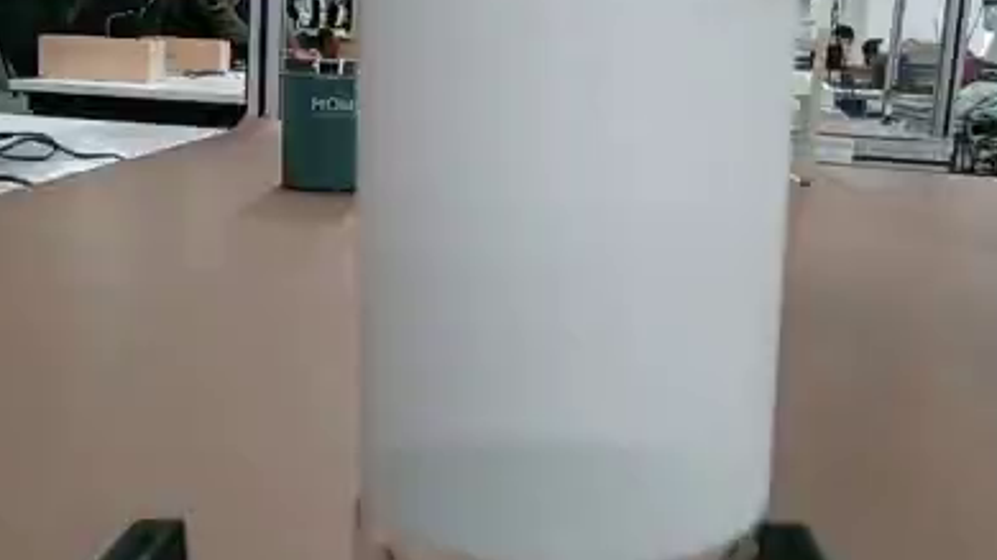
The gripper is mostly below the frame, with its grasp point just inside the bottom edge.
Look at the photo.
L/R offset to the tall white lid from the tips? For the tall white lid: 0.6 inches right.
Along the viewing direction, how far away is the tall white lid? Around 4.4 inches.
